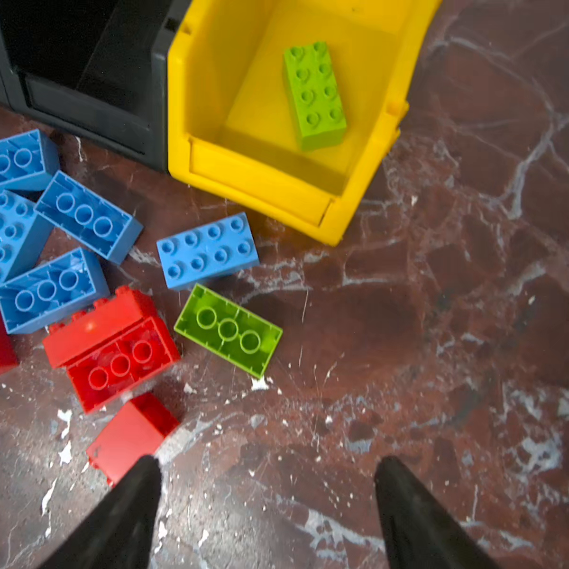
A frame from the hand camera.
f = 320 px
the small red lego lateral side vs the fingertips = left
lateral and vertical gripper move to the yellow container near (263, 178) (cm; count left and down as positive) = [+0.3, -5.5]
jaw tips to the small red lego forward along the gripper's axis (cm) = 7.3
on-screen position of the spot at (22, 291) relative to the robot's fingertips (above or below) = above
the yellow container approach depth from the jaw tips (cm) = 14.2
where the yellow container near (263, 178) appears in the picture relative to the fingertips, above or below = above
